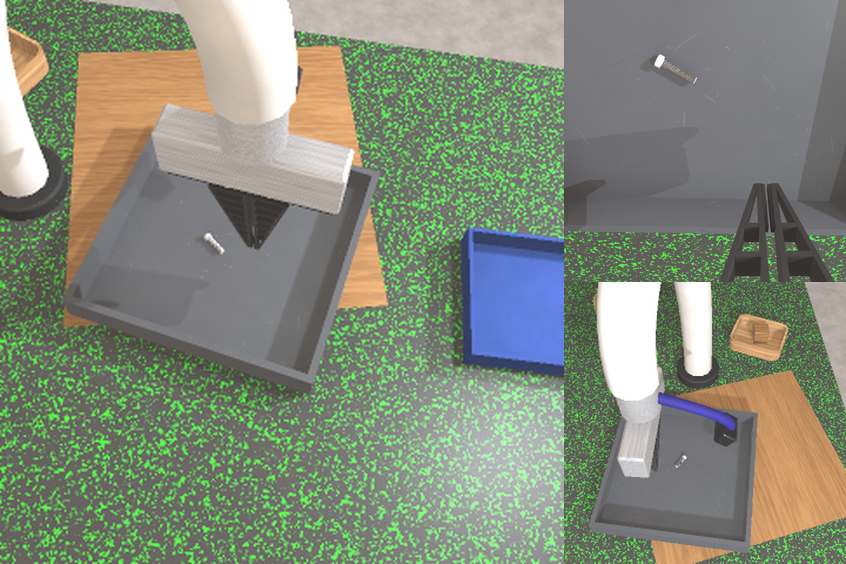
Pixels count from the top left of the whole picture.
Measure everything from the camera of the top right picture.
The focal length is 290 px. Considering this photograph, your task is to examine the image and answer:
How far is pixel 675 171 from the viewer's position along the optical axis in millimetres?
233

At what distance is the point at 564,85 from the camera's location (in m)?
0.200

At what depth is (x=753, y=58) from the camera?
0.175 m

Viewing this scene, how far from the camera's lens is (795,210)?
0.757ft

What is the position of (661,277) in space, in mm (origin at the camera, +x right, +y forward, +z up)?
(-47, 329, -152)

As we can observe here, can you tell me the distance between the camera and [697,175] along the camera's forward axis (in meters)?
0.234

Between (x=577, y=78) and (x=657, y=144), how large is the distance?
67mm

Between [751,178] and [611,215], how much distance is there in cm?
11.4

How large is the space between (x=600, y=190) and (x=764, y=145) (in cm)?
14.2

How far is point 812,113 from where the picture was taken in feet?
0.630

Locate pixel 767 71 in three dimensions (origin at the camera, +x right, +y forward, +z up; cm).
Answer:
(4.0, 17.9, 4.4)

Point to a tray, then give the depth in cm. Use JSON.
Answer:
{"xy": [722, 131], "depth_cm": 20.8}

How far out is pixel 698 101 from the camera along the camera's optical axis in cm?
19.6

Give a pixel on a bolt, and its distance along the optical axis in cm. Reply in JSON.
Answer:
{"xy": [673, 69], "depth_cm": 18.0}

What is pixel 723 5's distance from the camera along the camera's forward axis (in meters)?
0.161
